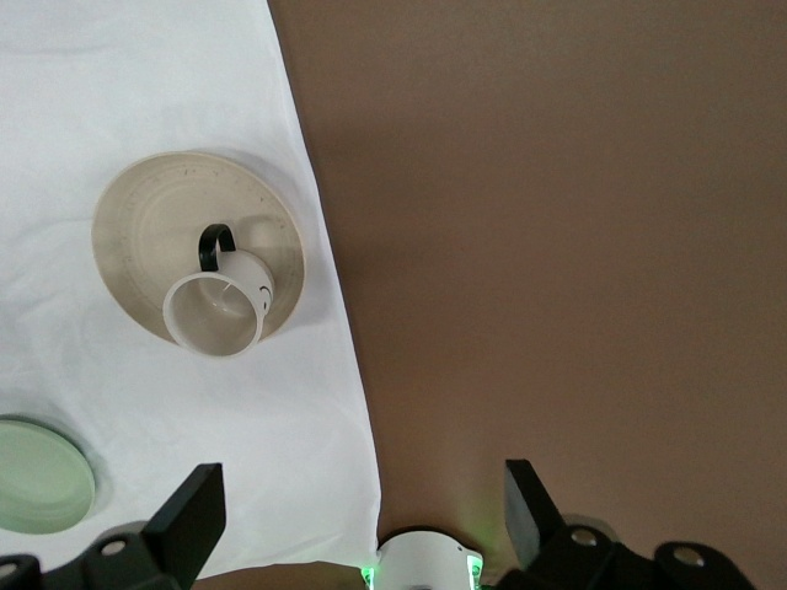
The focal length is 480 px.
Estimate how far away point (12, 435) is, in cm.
63.0
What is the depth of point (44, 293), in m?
0.555
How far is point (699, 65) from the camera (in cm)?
45.4
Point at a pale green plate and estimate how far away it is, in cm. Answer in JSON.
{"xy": [47, 484], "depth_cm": 66.8}
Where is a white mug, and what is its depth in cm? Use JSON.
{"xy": [217, 307], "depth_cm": 55.1}
